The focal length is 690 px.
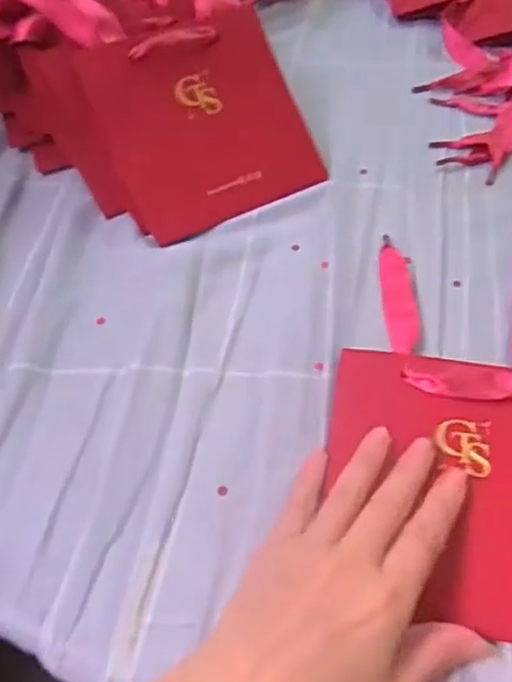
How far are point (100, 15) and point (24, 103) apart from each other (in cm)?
9.1

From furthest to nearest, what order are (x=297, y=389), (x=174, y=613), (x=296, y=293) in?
(x=296, y=293) → (x=297, y=389) → (x=174, y=613)

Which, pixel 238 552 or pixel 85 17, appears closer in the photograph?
pixel 238 552

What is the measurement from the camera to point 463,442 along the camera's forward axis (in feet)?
1.18

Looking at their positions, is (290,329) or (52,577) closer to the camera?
(52,577)

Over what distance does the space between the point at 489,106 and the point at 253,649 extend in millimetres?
446

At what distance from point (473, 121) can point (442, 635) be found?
0.39 meters

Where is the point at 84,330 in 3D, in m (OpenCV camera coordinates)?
(-0.102, -0.007, 0.420)

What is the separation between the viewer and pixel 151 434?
378mm

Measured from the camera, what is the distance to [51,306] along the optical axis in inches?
16.91

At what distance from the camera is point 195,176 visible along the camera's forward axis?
18.35 inches

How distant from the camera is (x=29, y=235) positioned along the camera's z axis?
1.524 feet

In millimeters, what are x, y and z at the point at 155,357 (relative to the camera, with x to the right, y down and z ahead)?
(-58, 9, 406)

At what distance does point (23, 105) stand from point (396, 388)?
340mm

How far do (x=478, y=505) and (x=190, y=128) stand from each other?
0.30m

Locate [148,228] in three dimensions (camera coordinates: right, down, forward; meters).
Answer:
(-0.071, -0.076, 0.459)

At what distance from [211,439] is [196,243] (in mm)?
143

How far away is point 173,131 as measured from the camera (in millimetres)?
462

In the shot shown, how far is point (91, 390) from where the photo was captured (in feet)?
1.29

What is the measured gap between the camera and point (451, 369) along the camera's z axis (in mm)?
386

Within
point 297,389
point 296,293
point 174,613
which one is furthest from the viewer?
point 296,293

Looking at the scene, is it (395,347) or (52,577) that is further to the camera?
(395,347)

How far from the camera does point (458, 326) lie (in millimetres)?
415
